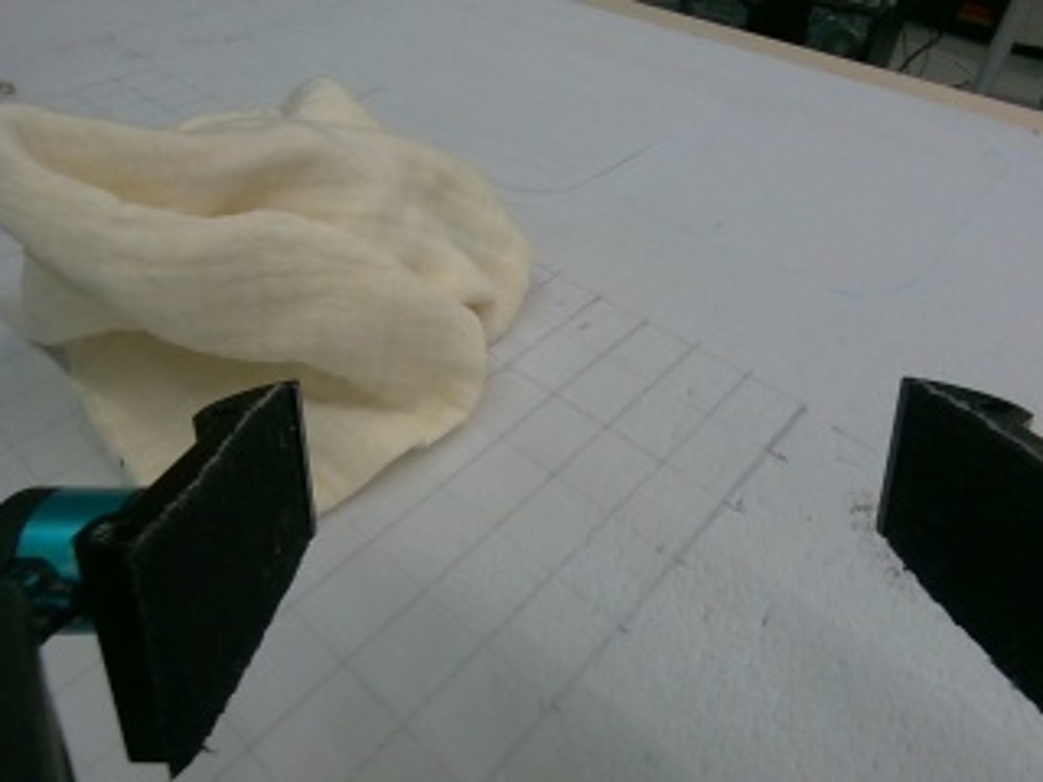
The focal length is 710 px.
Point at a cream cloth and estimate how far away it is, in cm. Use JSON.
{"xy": [268, 246], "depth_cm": 17.1}
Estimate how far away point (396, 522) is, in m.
0.178
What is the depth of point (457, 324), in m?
0.197
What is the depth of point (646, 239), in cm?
27.4
